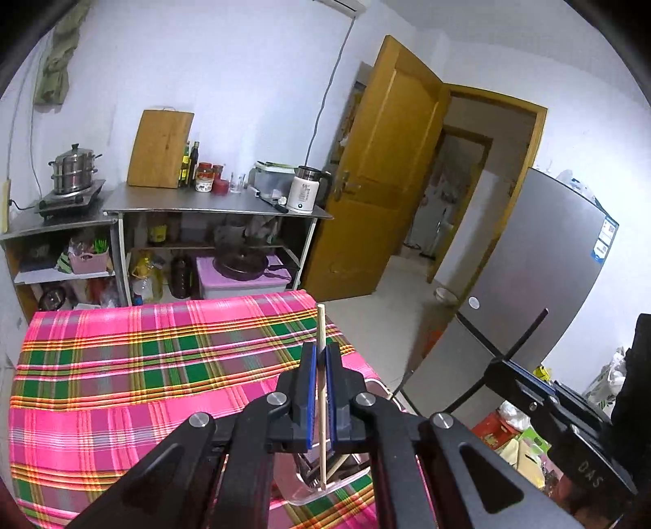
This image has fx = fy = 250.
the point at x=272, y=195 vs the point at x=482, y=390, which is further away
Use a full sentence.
Depth comparison of the point at x=272, y=195 and the point at x=482, y=390: the farther is the point at x=272, y=195.
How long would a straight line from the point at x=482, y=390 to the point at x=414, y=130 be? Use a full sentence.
Measured in 3D, the distance from the point at x=482, y=390 to the point at x=414, y=130 is 5.5 feet.
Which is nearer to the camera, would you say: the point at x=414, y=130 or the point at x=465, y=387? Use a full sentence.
Of the point at x=414, y=130 and the point at x=465, y=387, the one in front from the camera's view is the point at x=465, y=387.
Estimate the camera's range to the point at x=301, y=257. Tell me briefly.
The scene depth at the point at x=301, y=257 is 4.9 feet.
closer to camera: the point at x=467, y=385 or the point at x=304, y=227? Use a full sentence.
Of the point at x=304, y=227 and the point at x=467, y=385, the one nearer the lens is the point at x=467, y=385.
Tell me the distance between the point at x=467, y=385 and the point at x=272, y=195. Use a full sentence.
Measured in 3D, the distance from the point at x=467, y=385 to the point at x=272, y=195 is 4.8 feet.
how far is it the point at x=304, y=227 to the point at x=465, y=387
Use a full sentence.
The straight-line distance between the point at x=304, y=227 and the point at x=465, y=387 is 4.2 feet.
